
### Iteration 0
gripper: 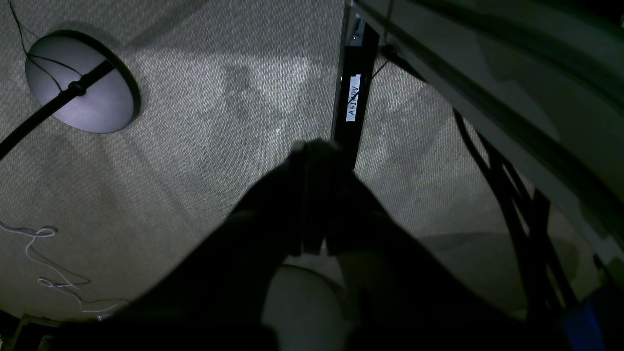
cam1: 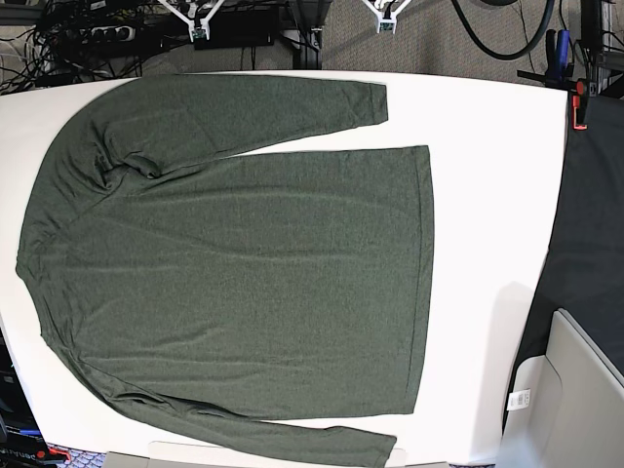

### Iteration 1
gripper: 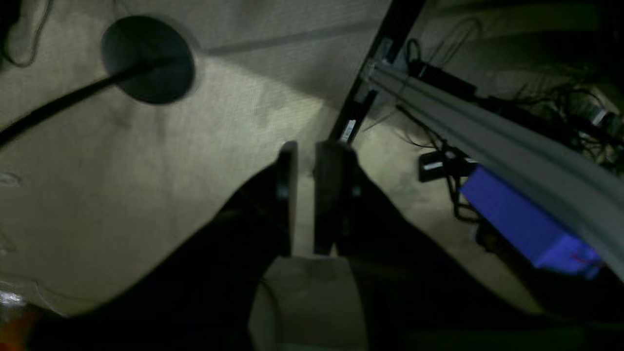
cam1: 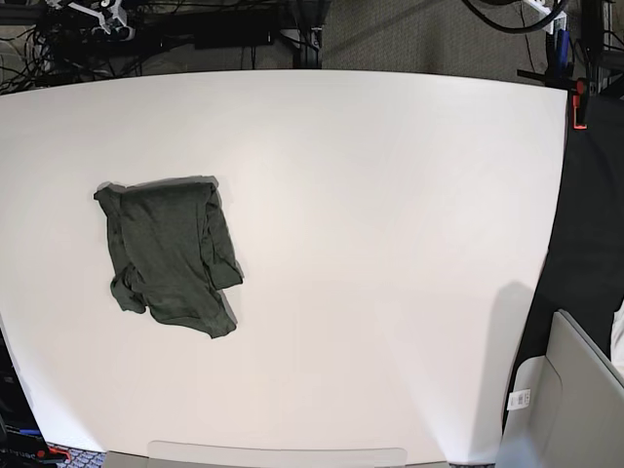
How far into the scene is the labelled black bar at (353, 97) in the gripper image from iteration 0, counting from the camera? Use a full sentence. The distance from the camera to the labelled black bar at (353, 97) in the gripper image from iteration 0 is 54.9 cm.
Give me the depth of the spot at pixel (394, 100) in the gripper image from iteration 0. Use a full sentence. The distance between the camera and the spot at pixel (394, 100) in the gripper image from iteration 0 comes out to 58.3 cm.
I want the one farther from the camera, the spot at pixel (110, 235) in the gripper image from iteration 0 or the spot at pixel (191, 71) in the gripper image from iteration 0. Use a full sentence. Measured from the camera, the farther of the spot at pixel (110, 235) in the gripper image from iteration 0 and the spot at pixel (191, 71) in the gripper image from iteration 0 is the spot at pixel (110, 235) in the gripper image from iteration 0.
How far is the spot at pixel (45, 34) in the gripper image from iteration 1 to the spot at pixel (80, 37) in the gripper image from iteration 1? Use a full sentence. Between the spot at pixel (45, 34) in the gripper image from iteration 1 and the spot at pixel (80, 37) in the gripper image from iteration 1, the distance is 4.4 cm.
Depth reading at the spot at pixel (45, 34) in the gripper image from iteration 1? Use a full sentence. The image puts the spot at pixel (45, 34) in the gripper image from iteration 1 at a depth of 34.3 cm.
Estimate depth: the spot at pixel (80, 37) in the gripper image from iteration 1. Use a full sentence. The image puts the spot at pixel (80, 37) in the gripper image from iteration 1 at a depth of 34.8 cm.
